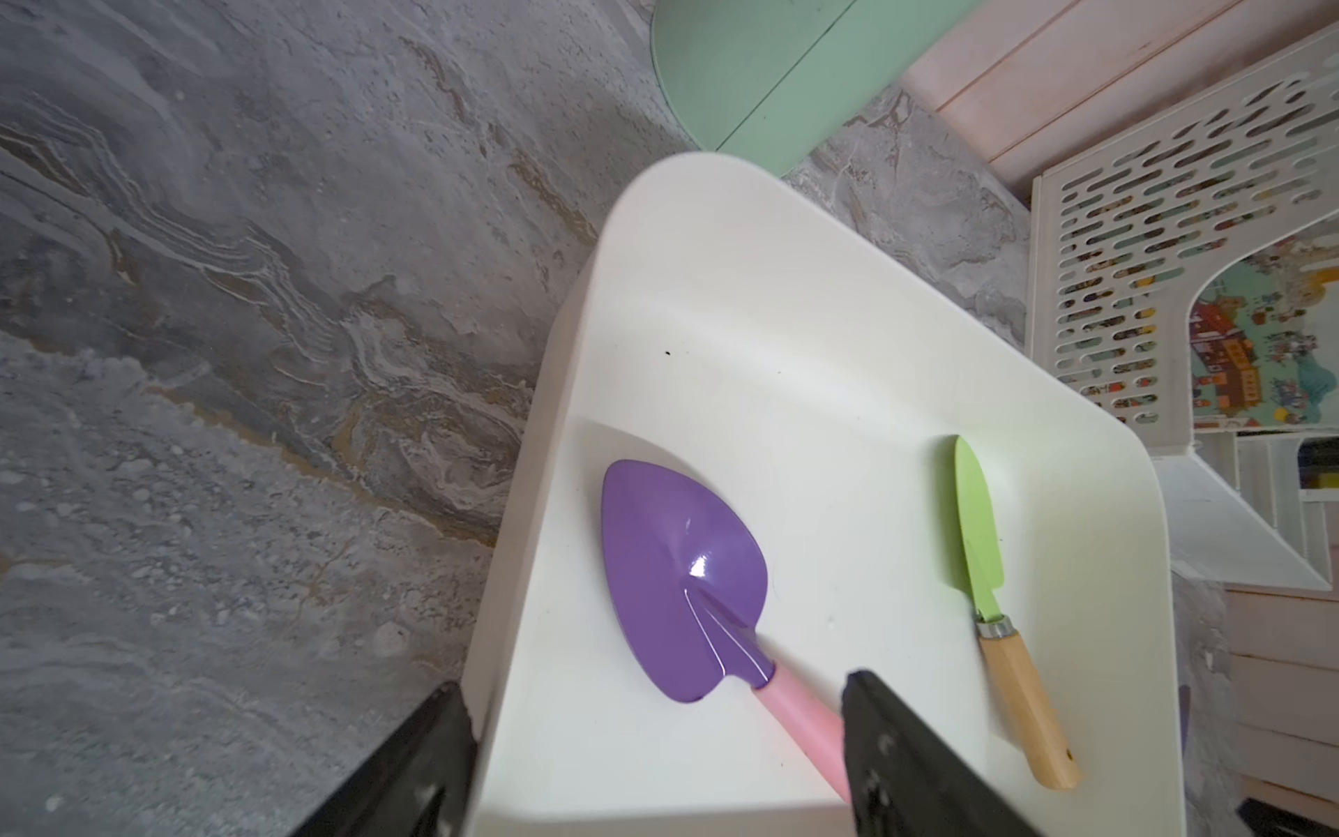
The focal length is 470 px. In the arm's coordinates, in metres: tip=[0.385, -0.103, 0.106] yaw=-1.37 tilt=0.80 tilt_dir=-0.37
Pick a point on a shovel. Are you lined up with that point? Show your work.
Shovel: pixel (685, 568)
Where the gripper would land if lowered vertically: (540, 615)
Offset right in the image ≈ 0.052 m
Offset up in the image ≈ 0.014 m
Image right, in the arm's axes = (cos(yaw), sin(yaw)) = (cos(-1.37), sin(-1.37)) = (0.199, -0.980)
Image up, in the arm's axes = (-sin(yaw), cos(yaw)) = (0.980, 0.199)
Move = offset right × image right + offset up × image up = 0.052 × (0.199, -0.980) + 0.014 × (0.980, 0.199) = (0.024, -0.048) m
Target = tip + move = (0.385, -0.103) + (0.024, -0.048) = (0.409, -0.151) m
Distance to move = √(0.024² + (-0.048)²) = 0.054 m
Lined up (within 0.02 m)? 0.054 ≥ 0.02, so no
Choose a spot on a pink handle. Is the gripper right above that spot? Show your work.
Pink handle: pixel (811, 722)
Where the gripper would land if lowered vertically: (540, 615)
Offset right in the image ≈ 0.106 m
Offset up in the image ≈ -0.045 m
Image right, in the arm's axes = (cos(yaw), sin(yaw)) = (cos(-1.37), sin(-1.37)) = (0.199, -0.980)
Image up, in the arm's axes = (-sin(yaw), cos(yaw)) = (0.980, 0.199)
Move = offset right × image right + offset up × image up = 0.106 × (0.199, -0.980) + (-0.045) × (0.980, 0.199) = (-0.023, -0.113) m
Target = tip + move = (0.385, -0.103) + (-0.023, -0.113) = (0.362, -0.216) m
Distance to move = √((-0.023)² + (-0.113)²) = 0.115 m
Lined up (within 0.02 m)? 0.115 ≥ 0.02, so no
